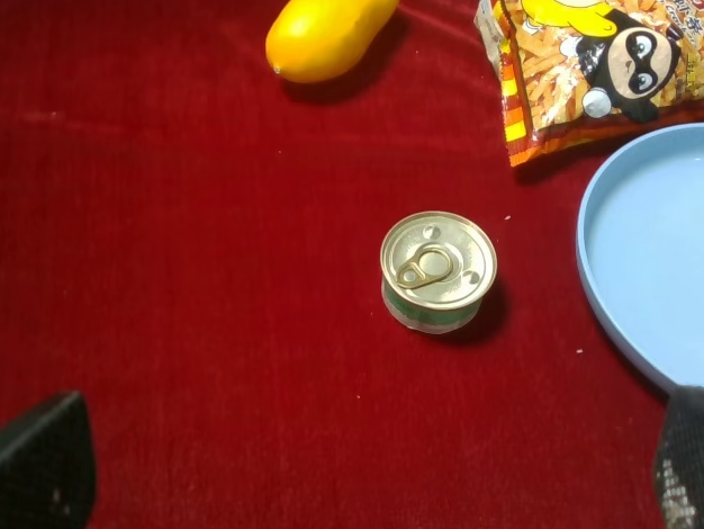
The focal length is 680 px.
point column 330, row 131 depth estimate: 477 millimetres
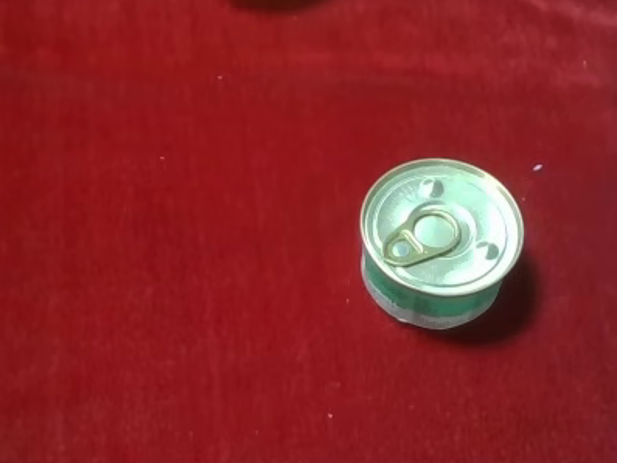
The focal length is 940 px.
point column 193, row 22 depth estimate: 496 millimetres
